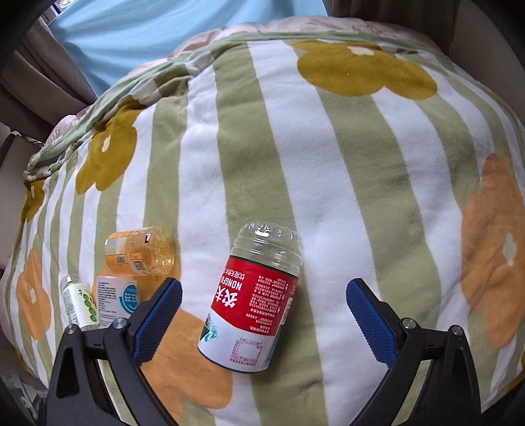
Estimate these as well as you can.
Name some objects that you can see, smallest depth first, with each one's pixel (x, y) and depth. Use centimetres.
- red labeled plastic bottle: [252, 301]; 14.1 cm
- white plastic bottle: [117, 297]; 18.5 cm

